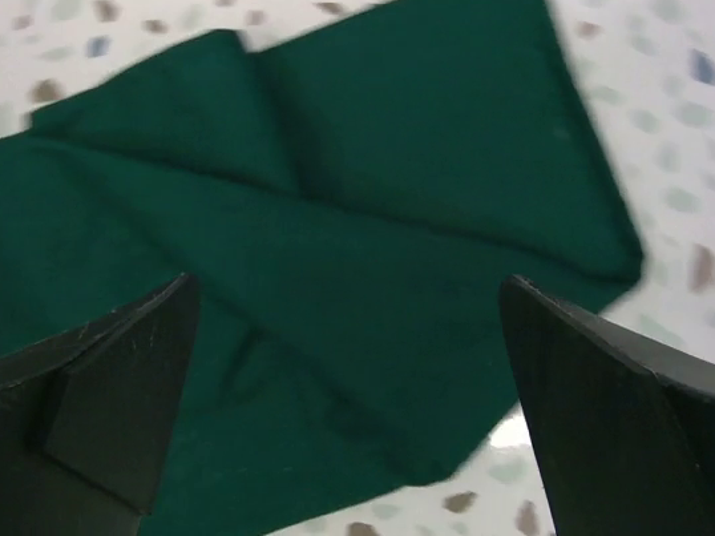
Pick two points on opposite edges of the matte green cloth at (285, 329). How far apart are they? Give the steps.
Real span ≈ 29.3 cm
Edge pixels: (175, 46), (353, 502)
Span in pixels = √((353 - 175)² + (502 - 46)²) = 490 px
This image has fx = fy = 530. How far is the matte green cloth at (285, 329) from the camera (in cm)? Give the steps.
Distance from the camera = focal length × real span / span in pixels = 530 × 29.3 / 490 = 31.7 cm
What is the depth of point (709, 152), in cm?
30.0
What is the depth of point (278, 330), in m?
0.303
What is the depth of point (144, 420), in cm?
11.0
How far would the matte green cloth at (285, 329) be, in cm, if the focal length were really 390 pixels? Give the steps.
Distance from the camera = focal length × real span / span in pixels = 390 × 29.3 / 490 = 23.3 cm
